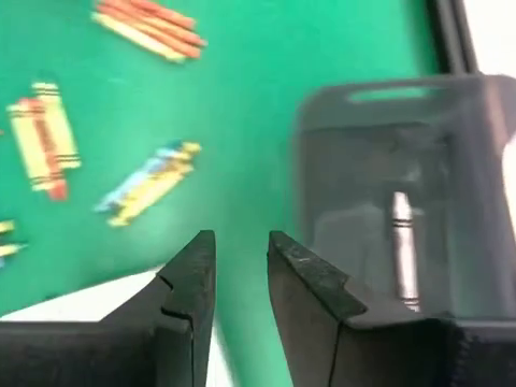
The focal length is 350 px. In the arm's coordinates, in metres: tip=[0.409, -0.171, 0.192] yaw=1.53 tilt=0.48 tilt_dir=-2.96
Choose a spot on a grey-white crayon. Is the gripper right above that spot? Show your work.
Grey-white crayon: at (399, 247)
Spot straight below the gripper: (252, 236)
Gap right in the image ≈ 0.115 m
Gap up in the image ≈ -0.008 m
Image right, in the arm's axes = (cos(yaw), sin(yaw)) = (cos(1.53), sin(1.53)) = (0.041, 0.999)
Image up, in the arm's axes = (-sin(yaw), cos(yaw)) = (-0.999, 0.041)
Move = gap right · image right + gap up · image up = 0.115 · (0.041, 0.999) + (-0.008) · (-0.999, 0.041) = (0.013, 0.115) m
Goal = tip + move = (0.409, -0.171) + (0.013, 0.115) = (0.422, -0.056) m
Distance to move = √(0.013² + 0.115²) = 0.116 m
Lined up (within 0.02 m)? 0.116 ≥ 0.02, so no
